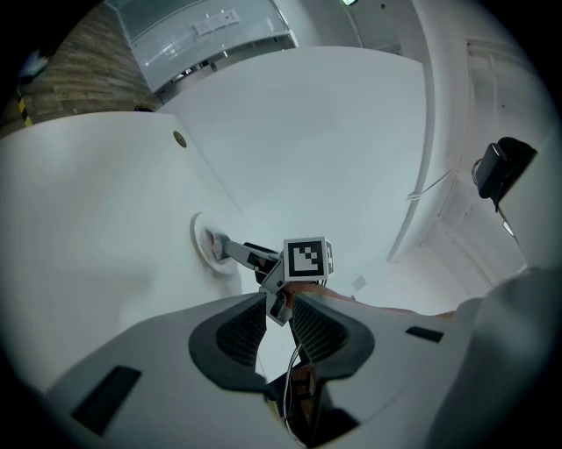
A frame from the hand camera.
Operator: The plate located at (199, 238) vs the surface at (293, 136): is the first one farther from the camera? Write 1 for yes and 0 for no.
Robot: 0
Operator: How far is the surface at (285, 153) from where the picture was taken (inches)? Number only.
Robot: 20.0
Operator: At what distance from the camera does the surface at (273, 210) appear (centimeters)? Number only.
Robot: 66.7
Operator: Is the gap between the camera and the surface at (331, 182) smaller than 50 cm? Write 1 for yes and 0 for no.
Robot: 0
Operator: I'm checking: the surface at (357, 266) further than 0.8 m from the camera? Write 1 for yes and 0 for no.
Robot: 1
